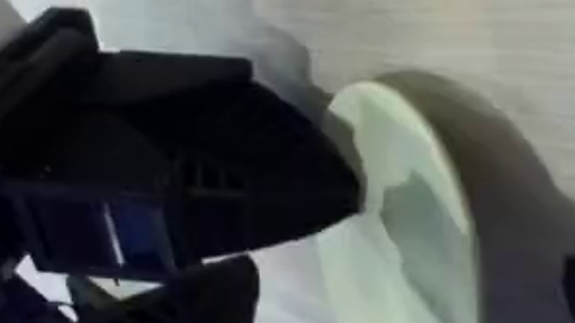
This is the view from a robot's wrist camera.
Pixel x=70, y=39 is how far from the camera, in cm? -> 27.0
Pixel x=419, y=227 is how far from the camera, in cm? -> 21.3
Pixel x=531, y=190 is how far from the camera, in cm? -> 19.9
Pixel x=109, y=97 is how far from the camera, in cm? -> 25.4
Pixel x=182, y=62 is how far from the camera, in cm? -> 27.5
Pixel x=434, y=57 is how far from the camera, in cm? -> 21.4
